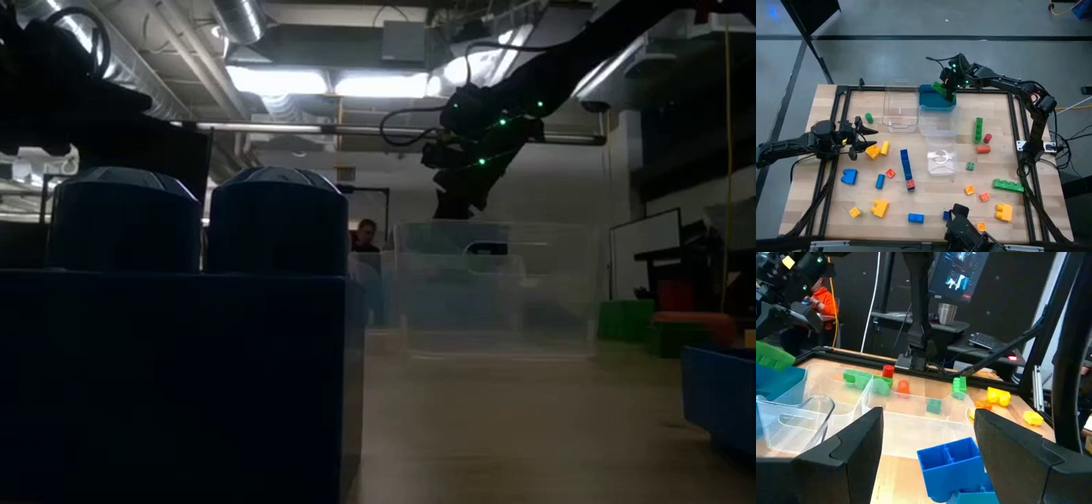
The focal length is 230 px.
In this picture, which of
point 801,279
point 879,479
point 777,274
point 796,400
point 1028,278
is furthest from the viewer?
point 1028,278

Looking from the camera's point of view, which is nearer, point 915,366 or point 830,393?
point 830,393

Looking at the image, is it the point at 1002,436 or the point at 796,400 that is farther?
the point at 796,400

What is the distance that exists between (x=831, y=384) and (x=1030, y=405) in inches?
23.49

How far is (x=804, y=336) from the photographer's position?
236.9 centimetres

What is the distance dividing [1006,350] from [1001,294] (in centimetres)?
190.9

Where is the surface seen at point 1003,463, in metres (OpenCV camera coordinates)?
(0.028, 0.030, 0.083)

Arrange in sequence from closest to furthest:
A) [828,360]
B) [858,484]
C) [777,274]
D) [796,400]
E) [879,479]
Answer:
[858,484] < [879,479] < [777,274] < [796,400] < [828,360]

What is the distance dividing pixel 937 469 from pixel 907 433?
0.12 m

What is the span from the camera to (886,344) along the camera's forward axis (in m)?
1.26

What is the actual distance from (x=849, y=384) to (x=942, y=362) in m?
0.63

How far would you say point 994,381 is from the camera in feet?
2.67

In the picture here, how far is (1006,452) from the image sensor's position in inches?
3.19

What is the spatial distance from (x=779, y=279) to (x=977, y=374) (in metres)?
0.73

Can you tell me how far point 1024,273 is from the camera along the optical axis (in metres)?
2.38

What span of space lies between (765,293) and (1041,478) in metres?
0.45

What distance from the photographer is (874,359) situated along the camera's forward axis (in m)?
0.80

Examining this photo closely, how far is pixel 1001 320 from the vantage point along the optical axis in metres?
2.52

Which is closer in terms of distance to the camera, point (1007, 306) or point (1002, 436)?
point (1002, 436)

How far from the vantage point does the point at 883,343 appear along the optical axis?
4.159 feet

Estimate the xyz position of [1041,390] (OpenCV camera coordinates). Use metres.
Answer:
(0.353, 0.038, 0.719)

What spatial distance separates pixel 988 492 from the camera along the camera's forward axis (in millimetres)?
255

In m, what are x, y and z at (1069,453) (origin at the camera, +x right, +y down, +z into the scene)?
(0.041, 0.021, 0.067)
